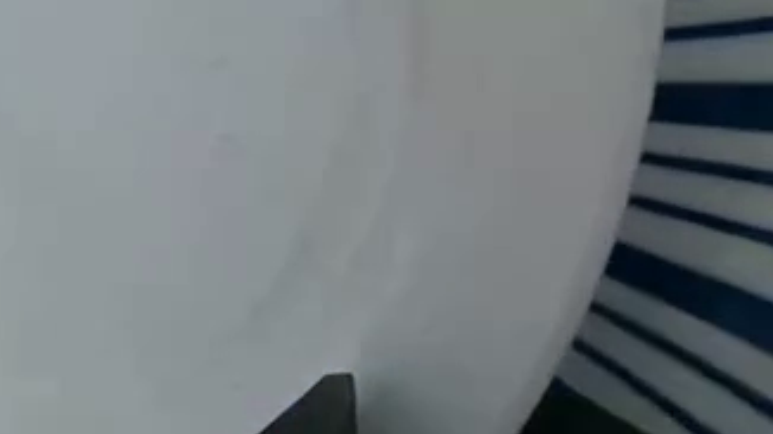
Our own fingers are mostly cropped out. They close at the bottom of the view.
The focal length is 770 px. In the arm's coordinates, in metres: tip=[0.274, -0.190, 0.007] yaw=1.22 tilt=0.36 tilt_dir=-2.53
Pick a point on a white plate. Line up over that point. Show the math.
White plate: pixel (100, 145)
Going straight down, the gripper lands at: (431, 423)
Error right in the picture ≈ -0.061 m
Error up in the picture ≈ 0.039 m
Picture right, in the arm's axes = (cos(yaw), sin(yaw)) = (cos(1.22), sin(1.22)) = (0.344, 0.939)
Picture up, in the arm's axes = (-sin(yaw), cos(yaw)) = (-0.939, 0.344)
Move = error right × picture right + error up × picture up = -0.061 × (0.344, 0.939) + 0.039 × (-0.939, 0.344) = (-0.058, -0.044) m
Goal = tip + move = (0.274, -0.190) + (-0.058, -0.044) = (0.216, -0.234) m
Distance to move = √((-0.058)² + (-0.044)²) = 0.073 m
Lined up before moving (within 0.02 m)? 0.073 ≥ 0.02, so no
